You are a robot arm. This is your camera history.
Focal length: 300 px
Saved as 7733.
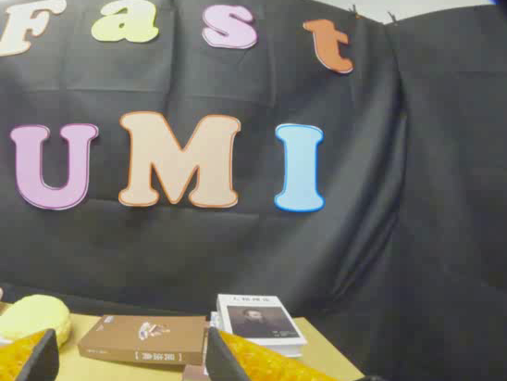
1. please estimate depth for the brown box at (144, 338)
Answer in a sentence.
The brown box at (144, 338) sits about 50.8 cm away.
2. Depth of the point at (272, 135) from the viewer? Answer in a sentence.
It's 97.0 cm away.
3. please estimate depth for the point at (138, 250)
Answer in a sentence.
The camera is 85.1 cm from the point at (138, 250).
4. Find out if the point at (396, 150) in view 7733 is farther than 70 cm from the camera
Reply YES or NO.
YES
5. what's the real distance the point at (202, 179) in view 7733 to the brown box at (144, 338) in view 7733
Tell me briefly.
About 55.0 cm apart.
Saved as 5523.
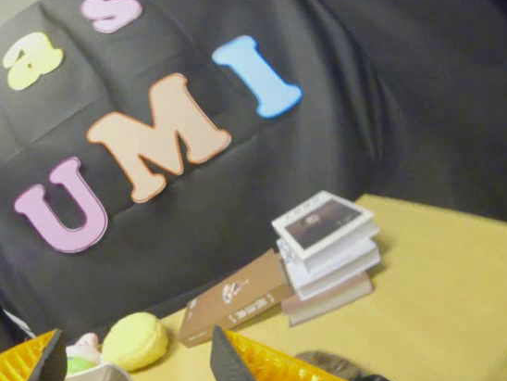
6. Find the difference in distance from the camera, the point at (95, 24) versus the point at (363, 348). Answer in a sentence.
Depth difference is 43.6 cm.
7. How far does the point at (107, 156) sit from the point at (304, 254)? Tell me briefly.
Around 66.9 cm, point to point.
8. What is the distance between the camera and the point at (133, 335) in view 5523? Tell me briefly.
Somewhere near 52.3 cm.
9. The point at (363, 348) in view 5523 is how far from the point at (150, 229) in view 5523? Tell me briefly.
Estimated: 73.4 cm.
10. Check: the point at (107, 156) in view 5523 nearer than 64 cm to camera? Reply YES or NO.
NO
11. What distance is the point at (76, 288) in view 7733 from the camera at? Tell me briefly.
Roughly 79.6 cm from the viewpoint.
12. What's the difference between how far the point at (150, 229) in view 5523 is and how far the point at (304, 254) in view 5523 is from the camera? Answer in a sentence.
Depth difference is 34.7 cm.
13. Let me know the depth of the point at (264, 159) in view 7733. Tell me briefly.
Roughly 96.1 cm from the viewpoint.
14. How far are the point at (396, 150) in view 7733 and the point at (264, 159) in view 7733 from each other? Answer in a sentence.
It's about 54.2 cm.
